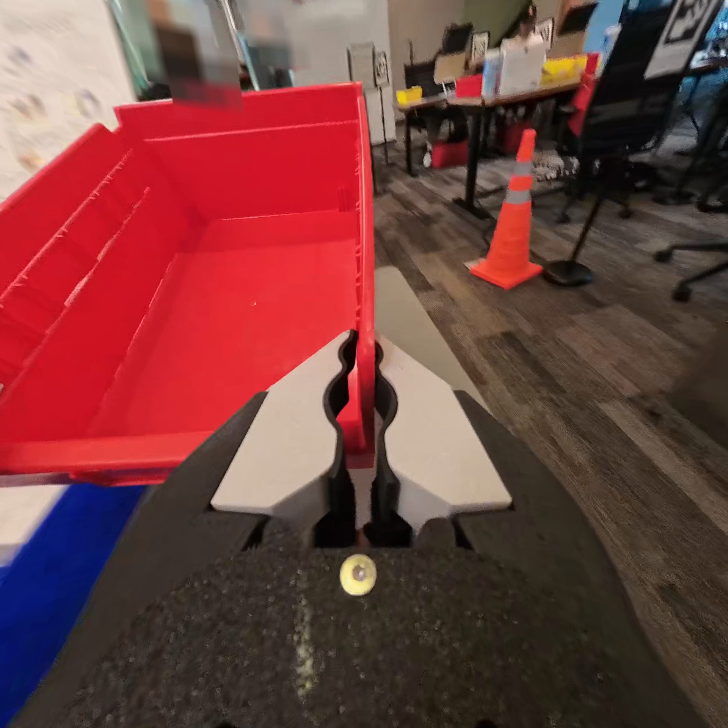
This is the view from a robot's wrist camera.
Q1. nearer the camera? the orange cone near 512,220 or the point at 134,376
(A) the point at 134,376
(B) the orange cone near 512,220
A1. A

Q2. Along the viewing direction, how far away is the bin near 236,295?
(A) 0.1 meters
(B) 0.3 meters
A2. B

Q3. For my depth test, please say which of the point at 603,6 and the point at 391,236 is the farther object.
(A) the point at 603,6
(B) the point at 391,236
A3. A

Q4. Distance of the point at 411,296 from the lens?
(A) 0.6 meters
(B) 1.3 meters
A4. A

